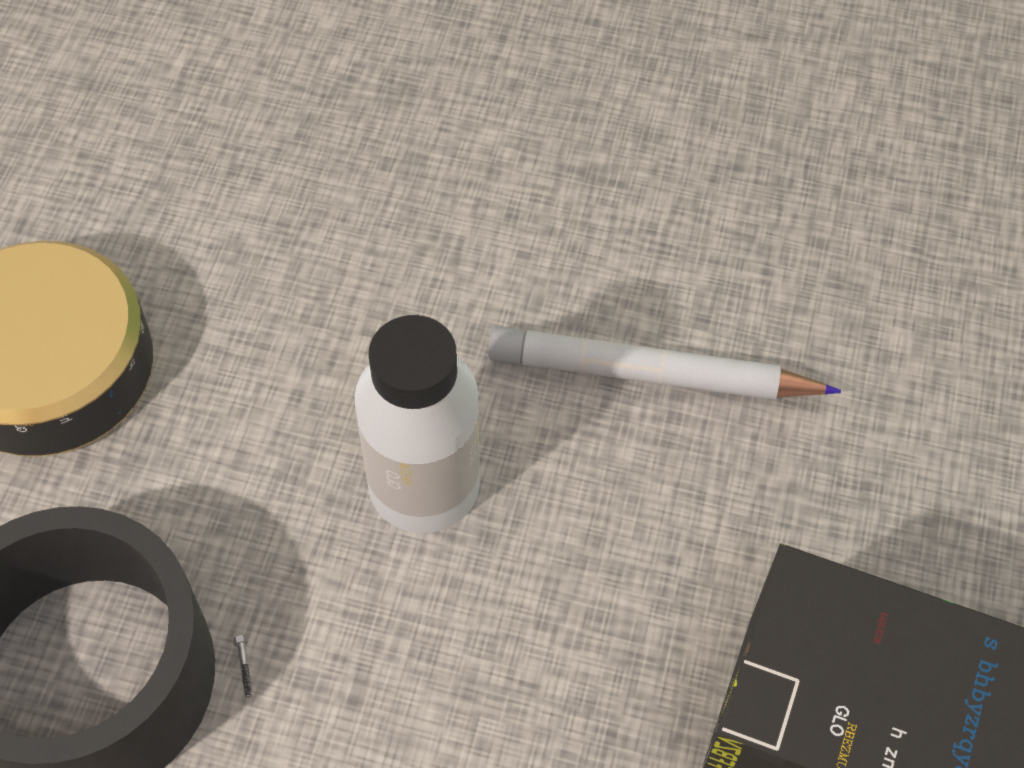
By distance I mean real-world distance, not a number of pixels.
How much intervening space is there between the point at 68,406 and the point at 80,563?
0.199ft

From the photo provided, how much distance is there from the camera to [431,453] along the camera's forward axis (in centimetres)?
54.8

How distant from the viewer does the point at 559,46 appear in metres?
0.729

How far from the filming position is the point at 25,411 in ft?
1.936

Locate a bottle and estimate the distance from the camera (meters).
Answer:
(418, 426), 0.538 meters

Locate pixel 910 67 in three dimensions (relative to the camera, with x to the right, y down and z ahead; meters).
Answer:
(0.186, -0.147, 0.725)

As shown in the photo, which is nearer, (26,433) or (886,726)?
(886,726)

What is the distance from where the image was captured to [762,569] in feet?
1.962

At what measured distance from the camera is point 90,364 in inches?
23.62

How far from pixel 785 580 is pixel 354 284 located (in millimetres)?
239

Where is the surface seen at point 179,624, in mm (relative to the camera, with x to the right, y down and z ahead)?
(-114, 82, 534)

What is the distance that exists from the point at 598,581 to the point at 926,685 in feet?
0.458

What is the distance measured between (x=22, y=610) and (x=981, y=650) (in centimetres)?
34.6

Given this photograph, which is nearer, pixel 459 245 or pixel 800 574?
pixel 800 574

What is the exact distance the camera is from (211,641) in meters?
0.577

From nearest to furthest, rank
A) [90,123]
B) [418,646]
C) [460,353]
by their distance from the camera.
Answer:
[418,646] → [460,353] → [90,123]

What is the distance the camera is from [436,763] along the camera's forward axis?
559 millimetres

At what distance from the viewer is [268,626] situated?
1.918 ft
